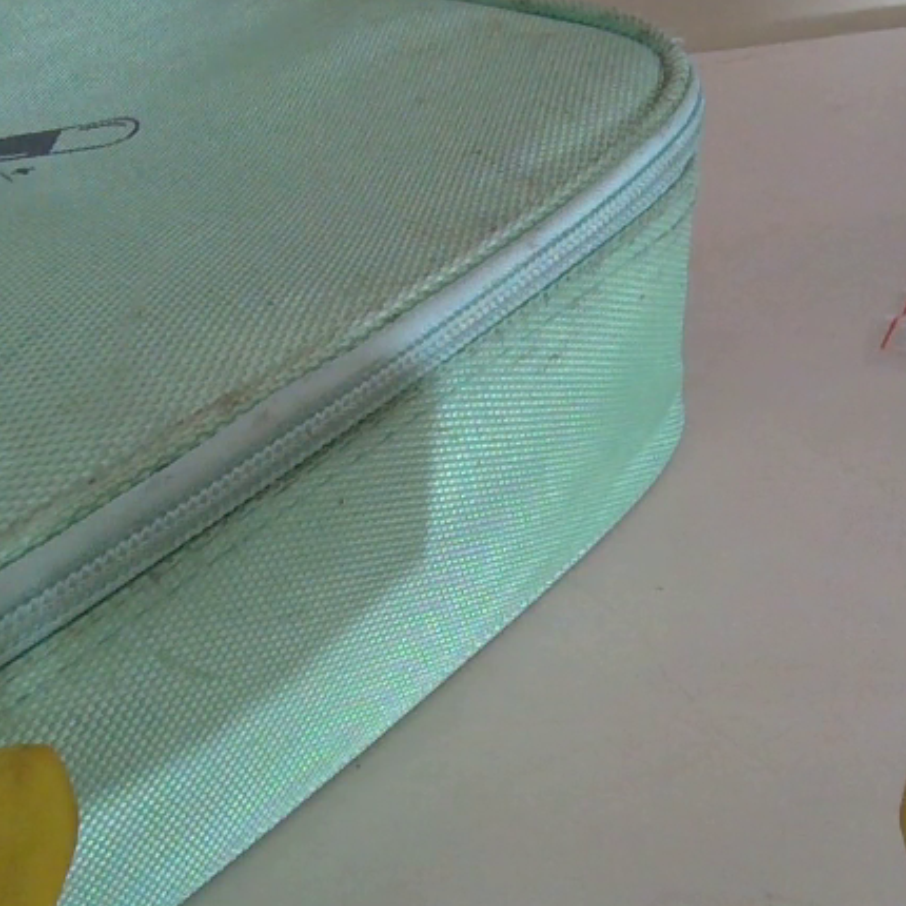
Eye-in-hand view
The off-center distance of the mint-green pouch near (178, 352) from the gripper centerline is 1.7 inches to the left.
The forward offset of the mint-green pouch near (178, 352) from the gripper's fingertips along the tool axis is 1.7 inches.
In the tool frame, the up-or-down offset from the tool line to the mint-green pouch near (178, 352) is 1.5 inches up.
